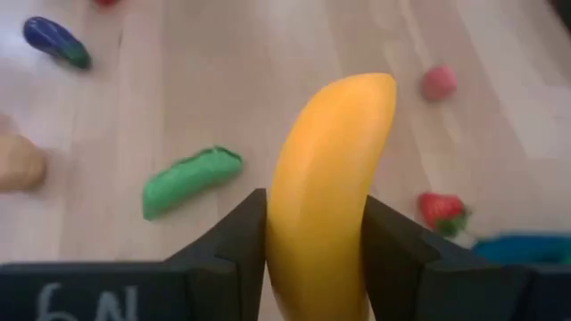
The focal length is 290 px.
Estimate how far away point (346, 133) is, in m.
0.082
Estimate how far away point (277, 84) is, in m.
0.304
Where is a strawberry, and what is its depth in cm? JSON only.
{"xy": [444, 213], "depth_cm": 22.1}
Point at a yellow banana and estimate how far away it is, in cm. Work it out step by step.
Pixel: (332, 148)
Edge pixels: (270, 188), (365, 200)
Apparent size = sqrt((365 - 270)**2 + (200 - 188)**2) = 96 px
True size ~ 2.8 cm
Depth = focal length * true size / apparent size = 290 * 2.8 / 96 = 8.5 cm
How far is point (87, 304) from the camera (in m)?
0.035
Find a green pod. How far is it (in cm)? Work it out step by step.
Pixel: (205, 169)
Edge pixels: (143, 202), (234, 153)
Apparent size = sqrt((234 - 143)**2 + (202 - 153)**2) = 103 px
True size ~ 8.6 cm
Depth = focal length * true size / apparent size = 290 * 8.6 / 103 = 24.2 cm
